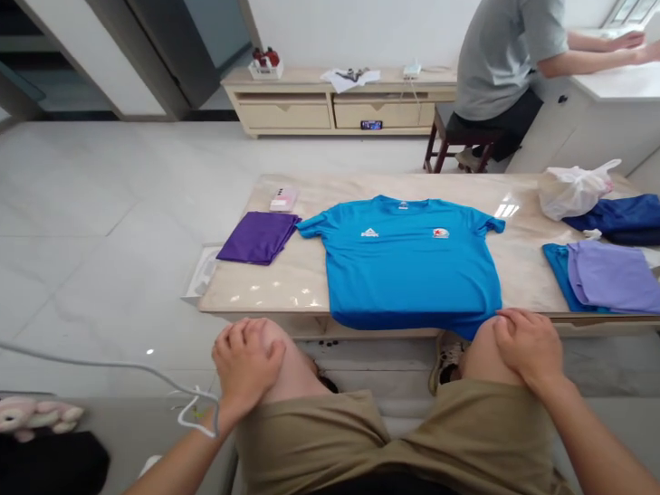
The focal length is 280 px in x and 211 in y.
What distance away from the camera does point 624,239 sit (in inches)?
27.00

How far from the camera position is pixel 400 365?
93.5 centimetres

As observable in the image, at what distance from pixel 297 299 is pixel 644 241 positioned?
9.122 ft

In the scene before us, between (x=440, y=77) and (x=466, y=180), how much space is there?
1361mm

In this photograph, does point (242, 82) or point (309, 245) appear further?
point (242, 82)

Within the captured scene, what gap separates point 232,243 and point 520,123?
1354mm

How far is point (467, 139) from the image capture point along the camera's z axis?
4.757 feet

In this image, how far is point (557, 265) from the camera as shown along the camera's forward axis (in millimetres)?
648

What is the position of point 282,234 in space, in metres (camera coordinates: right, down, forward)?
(-0.133, -0.047, 0.858)

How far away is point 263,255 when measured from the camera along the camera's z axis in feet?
2.626

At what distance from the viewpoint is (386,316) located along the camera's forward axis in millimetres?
641

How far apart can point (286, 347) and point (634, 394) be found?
3.824 ft

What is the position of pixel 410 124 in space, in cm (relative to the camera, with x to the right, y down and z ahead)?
(56.4, -112.0, 200.4)

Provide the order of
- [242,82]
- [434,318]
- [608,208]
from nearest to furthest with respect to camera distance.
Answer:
[434,318] < [608,208] < [242,82]

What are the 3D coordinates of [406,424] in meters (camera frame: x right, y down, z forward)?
(0.154, 0.484, 0.517)

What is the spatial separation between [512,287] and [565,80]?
3.277 ft

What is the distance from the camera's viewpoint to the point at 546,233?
2.477ft

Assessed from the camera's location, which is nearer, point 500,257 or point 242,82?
point 500,257

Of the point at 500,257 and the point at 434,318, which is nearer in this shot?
the point at 434,318

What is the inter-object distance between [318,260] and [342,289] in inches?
6.35

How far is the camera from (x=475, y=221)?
0.826 meters

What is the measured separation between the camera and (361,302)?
0.650 m

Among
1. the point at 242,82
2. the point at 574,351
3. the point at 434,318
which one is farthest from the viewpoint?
the point at 242,82
